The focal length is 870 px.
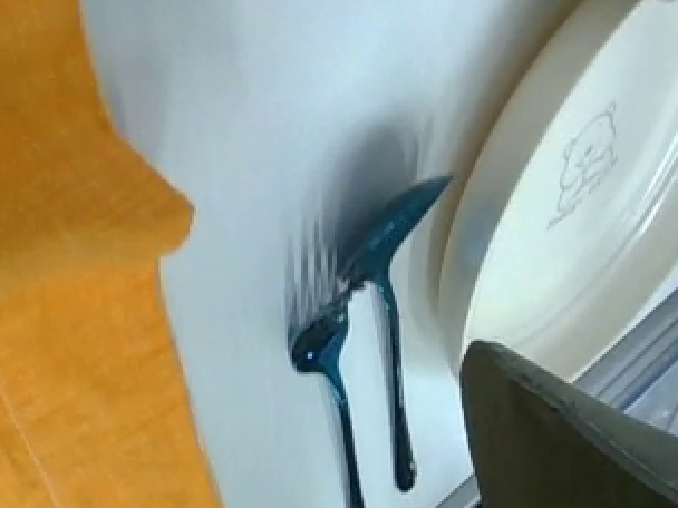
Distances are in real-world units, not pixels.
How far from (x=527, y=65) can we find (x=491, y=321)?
0.12 metres

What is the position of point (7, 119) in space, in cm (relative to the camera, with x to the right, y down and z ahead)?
(-5.6, -2.3, 14.2)

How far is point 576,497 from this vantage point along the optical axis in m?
0.11

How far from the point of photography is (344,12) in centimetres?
19.6

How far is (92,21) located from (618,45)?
209 millimetres

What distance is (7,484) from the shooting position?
195 millimetres

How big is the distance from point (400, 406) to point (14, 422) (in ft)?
0.59

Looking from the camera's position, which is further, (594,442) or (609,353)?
(609,353)

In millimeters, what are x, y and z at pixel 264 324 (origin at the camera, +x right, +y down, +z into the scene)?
(-21, 19, 242)

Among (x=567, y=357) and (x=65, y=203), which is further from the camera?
(x=567, y=357)

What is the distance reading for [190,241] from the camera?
0.656 feet

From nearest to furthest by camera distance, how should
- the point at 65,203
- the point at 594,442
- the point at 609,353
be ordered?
the point at 594,442, the point at 65,203, the point at 609,353

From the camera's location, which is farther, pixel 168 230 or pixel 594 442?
pixel 168 230

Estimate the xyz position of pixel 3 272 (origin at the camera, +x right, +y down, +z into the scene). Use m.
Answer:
(-0.058, 0.003, 0.145)

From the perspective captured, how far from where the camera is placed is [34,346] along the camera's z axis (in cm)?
17.7

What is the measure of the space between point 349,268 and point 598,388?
33.3 centimetres

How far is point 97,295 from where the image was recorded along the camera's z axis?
0.18 m

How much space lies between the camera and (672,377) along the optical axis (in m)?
0.66

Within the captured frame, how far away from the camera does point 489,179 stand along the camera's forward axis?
270 millimetres

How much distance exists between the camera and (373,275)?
268mm

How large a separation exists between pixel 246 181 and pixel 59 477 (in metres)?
0.09

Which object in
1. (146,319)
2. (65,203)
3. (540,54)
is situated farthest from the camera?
(540,54)
